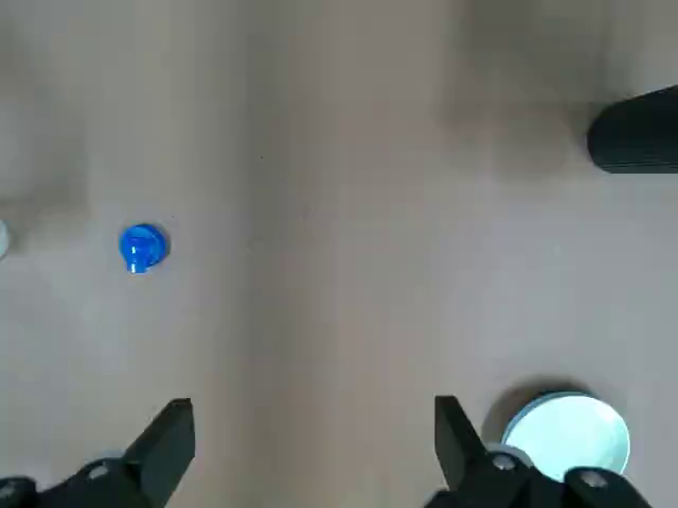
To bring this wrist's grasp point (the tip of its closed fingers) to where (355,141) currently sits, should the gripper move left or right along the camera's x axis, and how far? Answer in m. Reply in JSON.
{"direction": "right", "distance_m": 0.029}

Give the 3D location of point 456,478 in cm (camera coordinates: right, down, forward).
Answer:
(3.2, 6.1, 11.1)

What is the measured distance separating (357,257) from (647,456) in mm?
553

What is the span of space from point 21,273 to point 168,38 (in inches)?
16.11

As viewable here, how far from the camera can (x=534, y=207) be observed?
57.5cm

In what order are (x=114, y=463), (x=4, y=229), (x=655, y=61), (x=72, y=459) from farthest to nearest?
1. (x=72, y=459)
2. (x=4, y=229)
3. (x=655, y=61)
4. (x=114, y=463)

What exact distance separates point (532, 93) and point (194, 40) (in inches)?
18.15

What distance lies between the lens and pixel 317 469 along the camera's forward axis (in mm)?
651

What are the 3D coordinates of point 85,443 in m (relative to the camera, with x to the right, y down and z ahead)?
(-0.411, 0.303, 0.655)

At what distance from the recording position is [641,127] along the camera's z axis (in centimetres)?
44.6

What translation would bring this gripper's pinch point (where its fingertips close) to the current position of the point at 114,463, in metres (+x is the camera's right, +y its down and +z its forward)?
(-0.047, -0.004, -0.056)

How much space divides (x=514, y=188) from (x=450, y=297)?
17.8 cm

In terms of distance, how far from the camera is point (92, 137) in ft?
1.873

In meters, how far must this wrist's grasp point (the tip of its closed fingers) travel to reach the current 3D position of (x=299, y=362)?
0.484

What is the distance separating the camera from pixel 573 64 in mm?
543

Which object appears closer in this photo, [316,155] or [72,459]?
[316,155]

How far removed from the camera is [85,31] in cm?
54.6

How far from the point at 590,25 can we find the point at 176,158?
585 millimetres

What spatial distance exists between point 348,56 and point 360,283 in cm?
31.3

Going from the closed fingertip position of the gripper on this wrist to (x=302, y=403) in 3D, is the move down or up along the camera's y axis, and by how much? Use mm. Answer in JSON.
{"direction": "down", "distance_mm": 175}

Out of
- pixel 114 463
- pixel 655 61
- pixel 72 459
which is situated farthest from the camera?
pixel 72 459

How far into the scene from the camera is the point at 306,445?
64.5cm

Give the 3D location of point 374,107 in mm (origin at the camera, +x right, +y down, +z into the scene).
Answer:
(46, -203, 559)

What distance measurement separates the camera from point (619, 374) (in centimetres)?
61.4

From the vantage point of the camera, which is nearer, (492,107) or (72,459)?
(492,107)

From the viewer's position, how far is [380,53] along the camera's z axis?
0.547m

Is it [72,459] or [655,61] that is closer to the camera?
[655,61]
